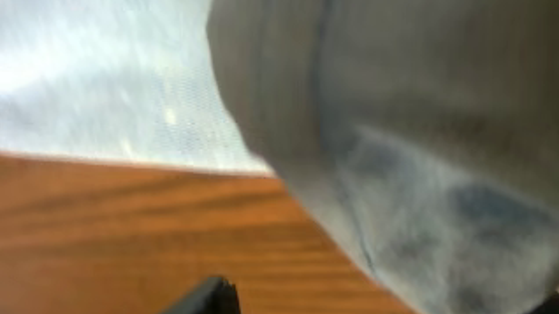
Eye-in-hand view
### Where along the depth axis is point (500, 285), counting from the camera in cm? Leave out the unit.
8

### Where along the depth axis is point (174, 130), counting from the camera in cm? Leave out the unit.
14

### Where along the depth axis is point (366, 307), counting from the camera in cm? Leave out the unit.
18

